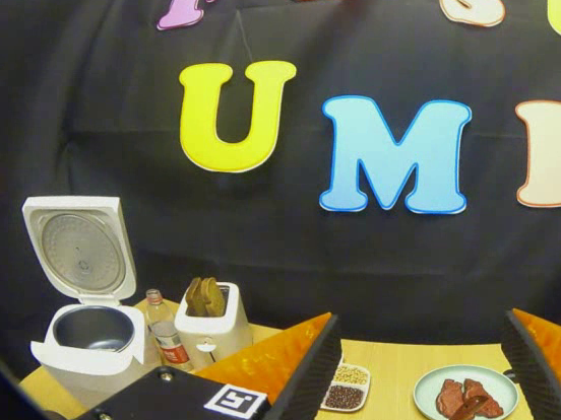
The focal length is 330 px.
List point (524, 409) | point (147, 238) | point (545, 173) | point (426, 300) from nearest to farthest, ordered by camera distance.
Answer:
point (524, 409), point (545, 173), point (426, 300), point (147, 238)

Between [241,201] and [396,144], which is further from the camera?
[241,201]

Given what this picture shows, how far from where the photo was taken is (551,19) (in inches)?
18.54

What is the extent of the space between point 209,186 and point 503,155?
72.0 cm

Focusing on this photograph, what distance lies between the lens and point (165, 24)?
0.793 m

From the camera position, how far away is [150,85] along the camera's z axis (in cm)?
82.7

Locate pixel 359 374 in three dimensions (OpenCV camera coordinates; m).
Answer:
(0.123, 0.384, 0.579)

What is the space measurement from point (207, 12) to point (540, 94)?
921mm

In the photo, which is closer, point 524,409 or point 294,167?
point 524,409

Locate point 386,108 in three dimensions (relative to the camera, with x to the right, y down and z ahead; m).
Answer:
(0.225, -0.258, 0.661)

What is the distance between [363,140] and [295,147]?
16.0 centimetres

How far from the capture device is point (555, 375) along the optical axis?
0.061m

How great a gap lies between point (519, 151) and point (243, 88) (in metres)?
0.687

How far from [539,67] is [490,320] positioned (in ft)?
2.475

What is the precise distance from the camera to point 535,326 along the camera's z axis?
0.097 metres

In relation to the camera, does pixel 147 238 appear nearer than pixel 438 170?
No

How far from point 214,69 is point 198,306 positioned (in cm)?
62.2

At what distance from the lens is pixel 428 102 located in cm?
62.7

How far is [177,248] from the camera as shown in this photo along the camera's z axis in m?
0.904

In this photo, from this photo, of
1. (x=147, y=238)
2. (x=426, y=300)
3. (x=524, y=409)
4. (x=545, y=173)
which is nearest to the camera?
(x=524, y=409)

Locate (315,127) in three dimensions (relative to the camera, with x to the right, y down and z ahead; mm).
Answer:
(74, -212, 722)

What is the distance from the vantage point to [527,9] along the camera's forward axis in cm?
49.2

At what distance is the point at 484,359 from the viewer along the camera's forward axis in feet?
1.762
